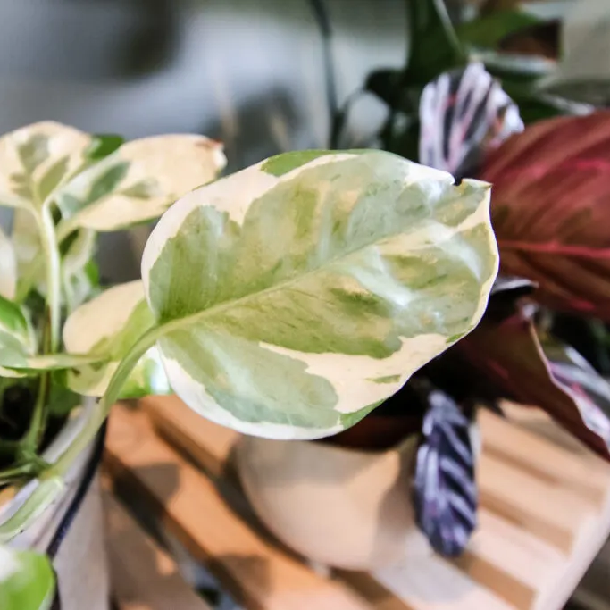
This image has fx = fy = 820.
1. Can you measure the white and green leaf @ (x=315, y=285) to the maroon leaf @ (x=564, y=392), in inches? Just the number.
4.5
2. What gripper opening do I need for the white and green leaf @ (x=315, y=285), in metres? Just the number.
0.062
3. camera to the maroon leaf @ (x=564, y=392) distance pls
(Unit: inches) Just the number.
10.1
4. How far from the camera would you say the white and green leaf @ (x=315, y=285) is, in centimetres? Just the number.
18.7
